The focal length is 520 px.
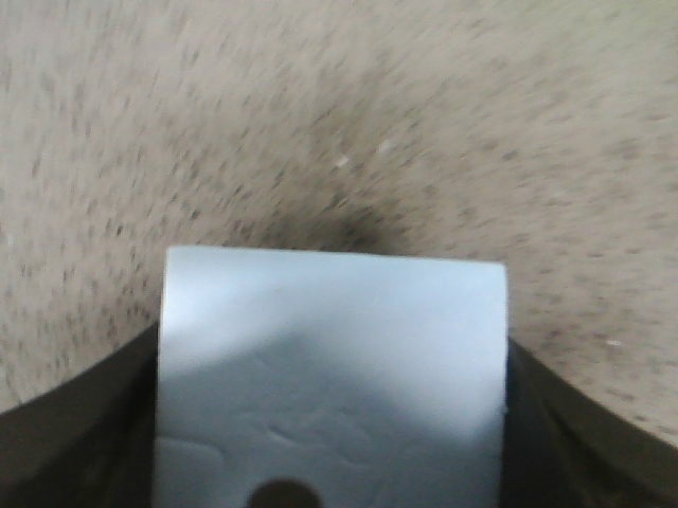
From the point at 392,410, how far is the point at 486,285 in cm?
2.6

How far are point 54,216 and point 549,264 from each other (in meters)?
0.18

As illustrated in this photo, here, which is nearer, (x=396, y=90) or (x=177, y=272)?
(x=177, y=272)

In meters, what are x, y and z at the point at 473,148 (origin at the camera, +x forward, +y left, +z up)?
(0.192, -0.049, 0.030)

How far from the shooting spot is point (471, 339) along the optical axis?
0.09 meters

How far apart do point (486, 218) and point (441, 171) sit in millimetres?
24

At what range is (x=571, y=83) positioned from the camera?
196mm

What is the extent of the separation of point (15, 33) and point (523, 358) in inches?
8.04

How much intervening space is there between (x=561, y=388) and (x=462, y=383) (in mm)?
15

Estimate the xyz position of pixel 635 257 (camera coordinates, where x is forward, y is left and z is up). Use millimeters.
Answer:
(188, -106, -10)

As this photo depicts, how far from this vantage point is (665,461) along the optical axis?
0.07 meters

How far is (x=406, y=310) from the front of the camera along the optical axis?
87mm

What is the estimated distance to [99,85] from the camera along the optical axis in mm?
190

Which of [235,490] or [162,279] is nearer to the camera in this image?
[235,490]

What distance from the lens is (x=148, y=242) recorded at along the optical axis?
18.4cm

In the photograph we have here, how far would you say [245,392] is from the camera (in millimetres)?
85

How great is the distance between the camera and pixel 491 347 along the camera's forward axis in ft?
0.29

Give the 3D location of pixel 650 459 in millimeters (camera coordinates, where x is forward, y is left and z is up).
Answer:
(66, -39, -29)

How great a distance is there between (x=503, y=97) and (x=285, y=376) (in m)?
0.15

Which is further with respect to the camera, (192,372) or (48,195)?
(48,195)

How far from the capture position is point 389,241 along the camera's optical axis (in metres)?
0.19
